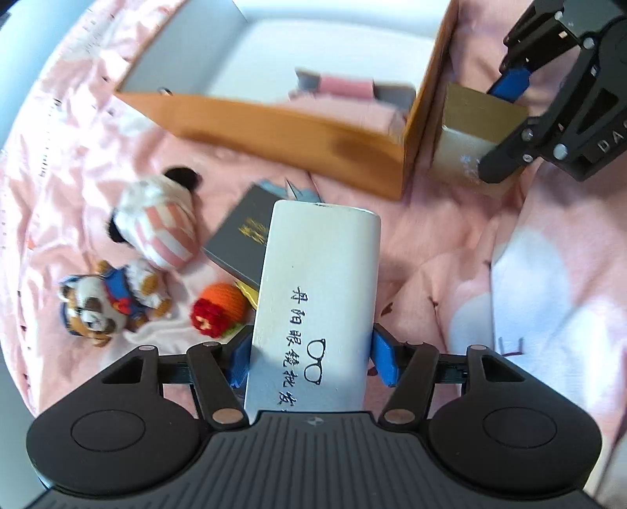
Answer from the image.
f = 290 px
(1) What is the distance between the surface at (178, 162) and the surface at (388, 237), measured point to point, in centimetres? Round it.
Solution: 24cm.
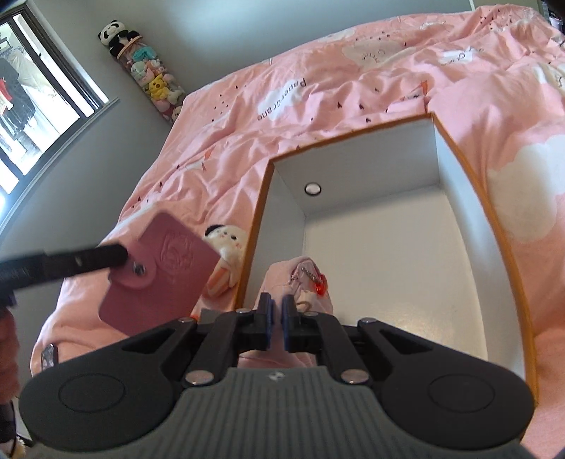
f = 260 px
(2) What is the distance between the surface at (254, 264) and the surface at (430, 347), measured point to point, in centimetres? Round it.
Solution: 20cm.
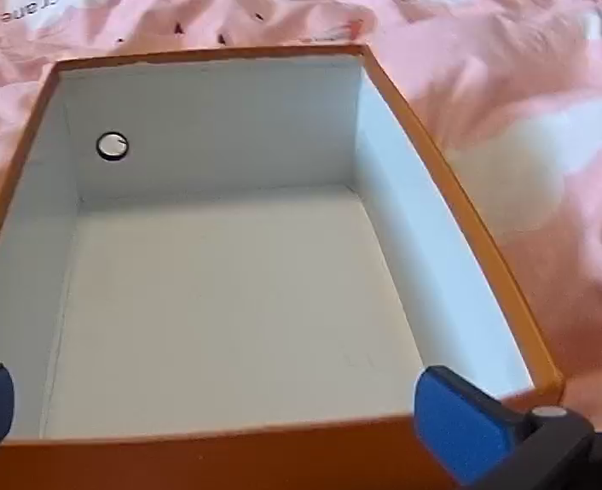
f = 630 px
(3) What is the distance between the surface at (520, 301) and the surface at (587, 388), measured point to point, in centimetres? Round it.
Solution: 8cm.
